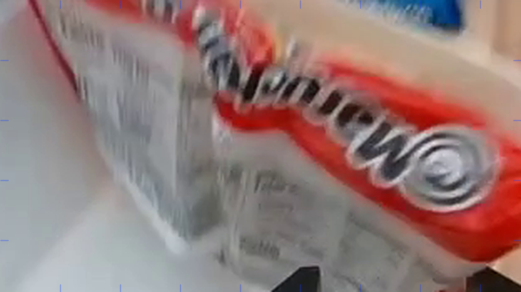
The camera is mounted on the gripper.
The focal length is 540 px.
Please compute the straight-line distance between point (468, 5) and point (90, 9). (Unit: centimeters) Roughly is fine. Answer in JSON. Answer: {"value_cm": 20}
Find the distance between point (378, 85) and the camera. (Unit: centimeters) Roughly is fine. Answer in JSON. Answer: {"value_cm": 9}
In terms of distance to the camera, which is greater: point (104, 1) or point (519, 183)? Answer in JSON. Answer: {"value": "point (104, 1)"}
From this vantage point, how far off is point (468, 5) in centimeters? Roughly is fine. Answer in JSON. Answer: {"value_cm": 27}
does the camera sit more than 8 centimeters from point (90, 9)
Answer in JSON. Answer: {"value": true}
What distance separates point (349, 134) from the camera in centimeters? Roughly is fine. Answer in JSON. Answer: {"value_cm": 9}
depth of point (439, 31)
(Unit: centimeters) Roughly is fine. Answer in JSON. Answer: {"value_cm": 25}
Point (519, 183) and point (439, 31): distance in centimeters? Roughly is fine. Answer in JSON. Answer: {"value_cm": 19}
